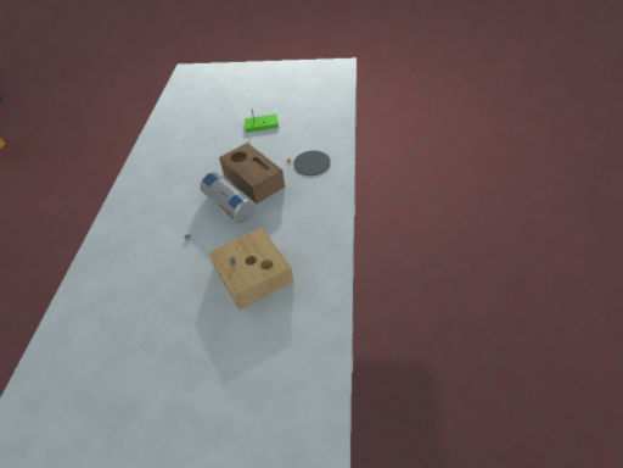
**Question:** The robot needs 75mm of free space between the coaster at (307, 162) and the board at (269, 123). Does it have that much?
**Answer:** yes

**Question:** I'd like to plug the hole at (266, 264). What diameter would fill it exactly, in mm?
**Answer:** 23

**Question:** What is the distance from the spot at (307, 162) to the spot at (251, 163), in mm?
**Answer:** 136

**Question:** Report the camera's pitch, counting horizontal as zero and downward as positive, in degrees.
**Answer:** 48

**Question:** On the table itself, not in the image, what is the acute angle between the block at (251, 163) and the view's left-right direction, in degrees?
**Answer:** 51

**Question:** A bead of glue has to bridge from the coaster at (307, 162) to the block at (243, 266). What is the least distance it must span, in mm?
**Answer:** 208

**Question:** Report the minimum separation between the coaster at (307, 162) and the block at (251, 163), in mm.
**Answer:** 51

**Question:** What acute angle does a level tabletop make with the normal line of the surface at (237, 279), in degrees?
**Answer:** 90

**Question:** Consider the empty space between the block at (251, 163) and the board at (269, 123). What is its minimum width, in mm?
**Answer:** 109

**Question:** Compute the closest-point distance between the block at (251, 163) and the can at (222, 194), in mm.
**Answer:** 18

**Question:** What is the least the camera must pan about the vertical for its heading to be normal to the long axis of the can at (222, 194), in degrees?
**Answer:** 48

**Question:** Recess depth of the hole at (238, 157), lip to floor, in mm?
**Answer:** 15

